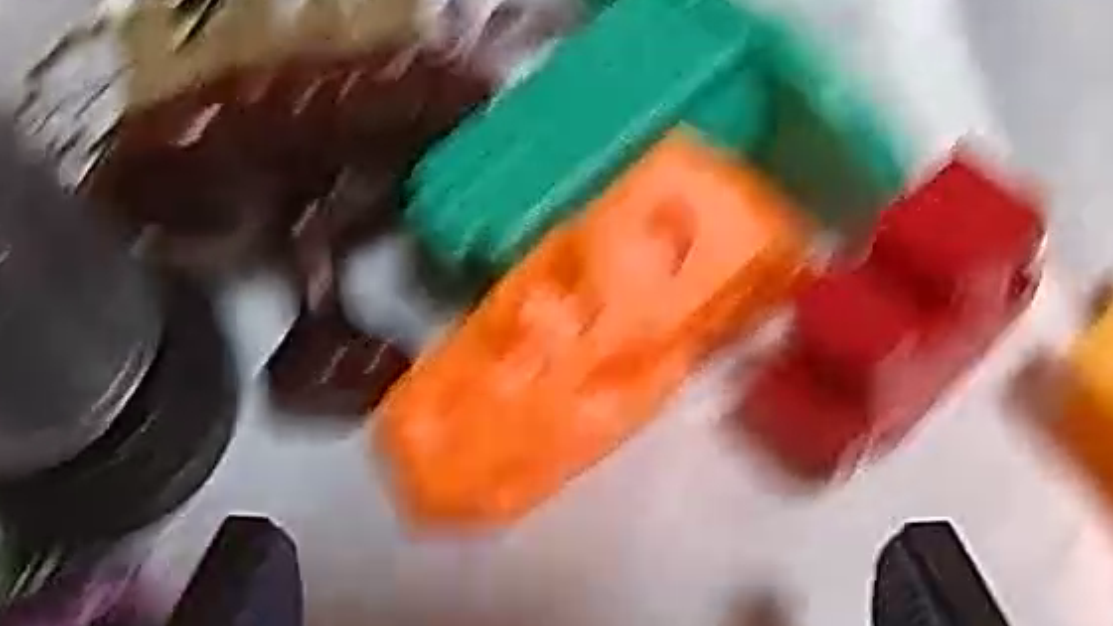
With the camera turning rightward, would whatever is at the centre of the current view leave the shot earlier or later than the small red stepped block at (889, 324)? earlier
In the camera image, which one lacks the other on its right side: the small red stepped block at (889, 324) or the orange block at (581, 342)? the small red stepped block
